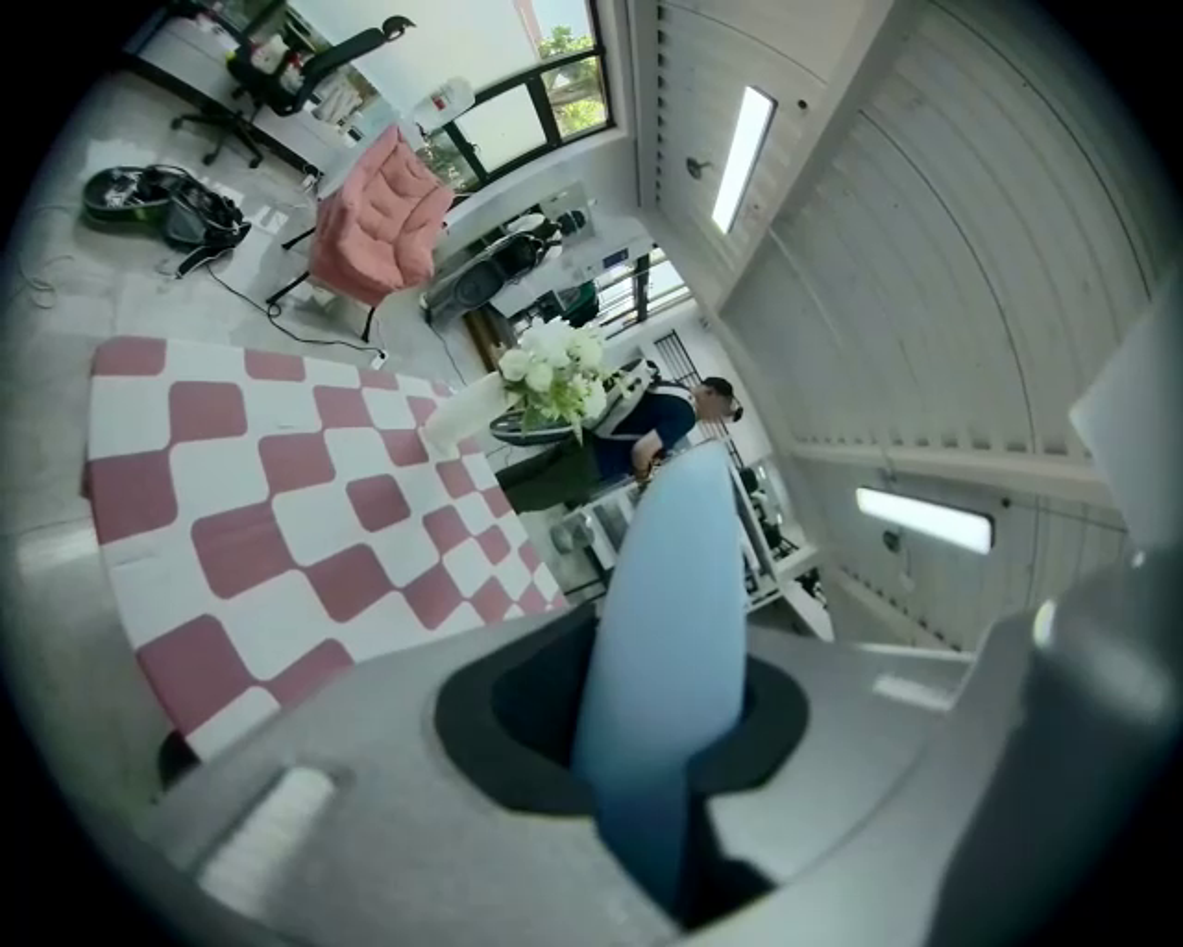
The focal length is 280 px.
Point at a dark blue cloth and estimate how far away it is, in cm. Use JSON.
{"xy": [668, 415], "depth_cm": 132.8}
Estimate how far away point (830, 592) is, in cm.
329.6
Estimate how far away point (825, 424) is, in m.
2.443
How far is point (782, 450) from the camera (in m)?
3.205
